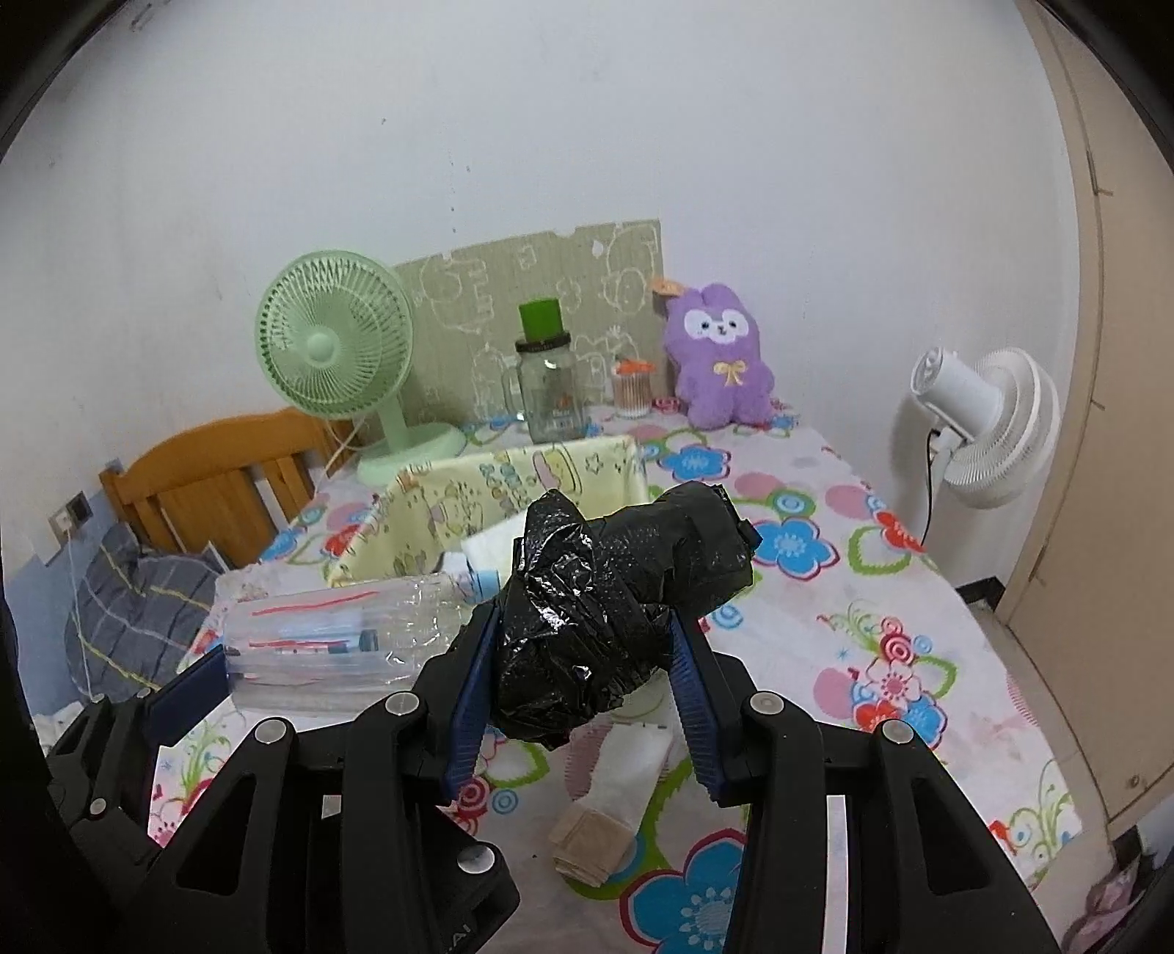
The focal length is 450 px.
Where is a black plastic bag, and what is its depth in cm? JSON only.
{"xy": [588, 597], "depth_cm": 10.4}
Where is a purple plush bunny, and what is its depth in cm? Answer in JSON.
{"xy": [711, 336], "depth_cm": 55.1}
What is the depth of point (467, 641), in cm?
9.8
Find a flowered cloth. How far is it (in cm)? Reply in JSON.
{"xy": [850, 624], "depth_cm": 27.0}
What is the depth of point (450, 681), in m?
0.08
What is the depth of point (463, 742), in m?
0.07
